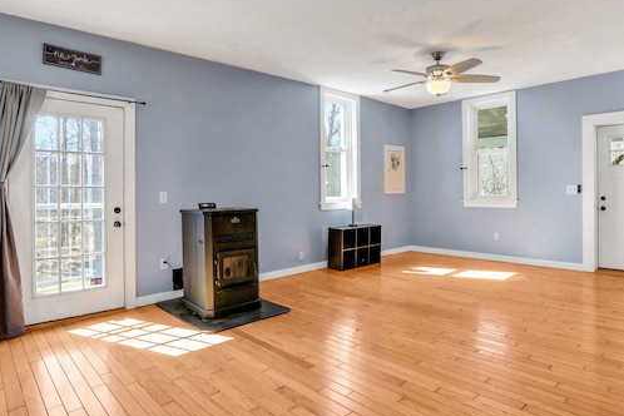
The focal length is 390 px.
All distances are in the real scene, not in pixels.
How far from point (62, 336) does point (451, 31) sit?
446 cm

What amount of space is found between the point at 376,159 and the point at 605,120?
3.34 metres

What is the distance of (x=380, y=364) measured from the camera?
2.65 metres

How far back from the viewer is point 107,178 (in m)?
3.94

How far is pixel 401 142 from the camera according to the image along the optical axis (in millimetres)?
7156

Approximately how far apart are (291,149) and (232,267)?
2235 millimetres

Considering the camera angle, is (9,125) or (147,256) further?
(147,256)

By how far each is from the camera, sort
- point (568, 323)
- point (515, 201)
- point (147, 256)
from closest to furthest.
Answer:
point (568, 323) → point (147, 256) → point (515, 201)

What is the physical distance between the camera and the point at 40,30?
3.56 metres

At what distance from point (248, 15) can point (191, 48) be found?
1095 mm

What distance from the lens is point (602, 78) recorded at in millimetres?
5018

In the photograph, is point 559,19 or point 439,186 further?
point 439,186

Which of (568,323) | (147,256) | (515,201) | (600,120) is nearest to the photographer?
(568,323)

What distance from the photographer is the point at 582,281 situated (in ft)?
15.5

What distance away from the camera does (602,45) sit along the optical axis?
157 inches

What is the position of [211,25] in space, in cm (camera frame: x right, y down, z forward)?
(-94, -171, 362)

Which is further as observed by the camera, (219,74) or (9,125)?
(219,74)

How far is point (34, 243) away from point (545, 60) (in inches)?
228

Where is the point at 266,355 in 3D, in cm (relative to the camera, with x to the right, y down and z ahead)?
(-33, 107, 286)

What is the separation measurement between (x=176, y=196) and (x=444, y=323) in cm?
310

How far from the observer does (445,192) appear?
687 centimetres

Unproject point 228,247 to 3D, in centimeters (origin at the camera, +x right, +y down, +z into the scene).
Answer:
(-79, 37, 374)

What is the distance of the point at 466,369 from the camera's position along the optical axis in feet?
8.32
